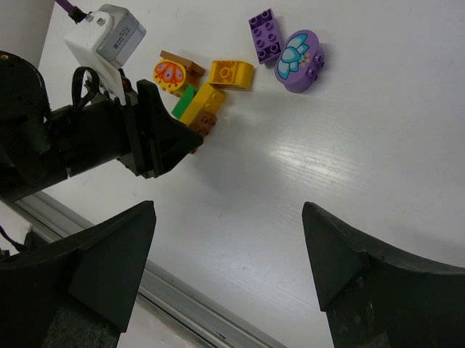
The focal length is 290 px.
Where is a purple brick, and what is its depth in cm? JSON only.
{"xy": [267, 38], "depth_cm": 34.6}
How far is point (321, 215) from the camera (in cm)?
12.0
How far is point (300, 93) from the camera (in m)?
0.340
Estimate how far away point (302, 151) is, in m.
0.334
